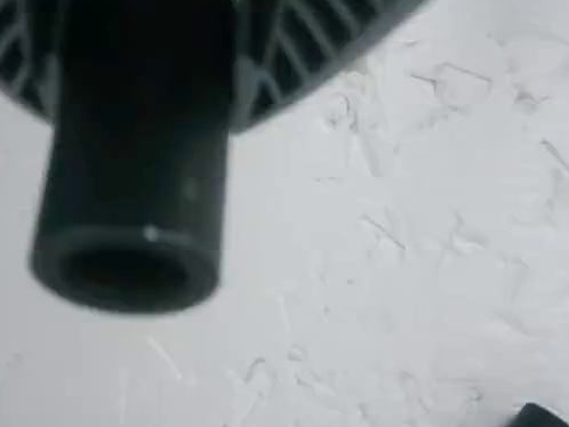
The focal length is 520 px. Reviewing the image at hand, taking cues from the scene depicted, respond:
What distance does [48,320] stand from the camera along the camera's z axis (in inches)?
9.46

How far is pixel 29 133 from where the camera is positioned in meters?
0.233

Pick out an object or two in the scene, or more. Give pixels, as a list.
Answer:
- black sleeve (135, 156)

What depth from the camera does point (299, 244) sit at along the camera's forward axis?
23.8 cm

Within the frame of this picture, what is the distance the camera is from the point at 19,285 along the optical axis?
23.9 centimetres

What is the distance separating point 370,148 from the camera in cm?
23.4

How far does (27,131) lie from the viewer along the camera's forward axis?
23.3cm
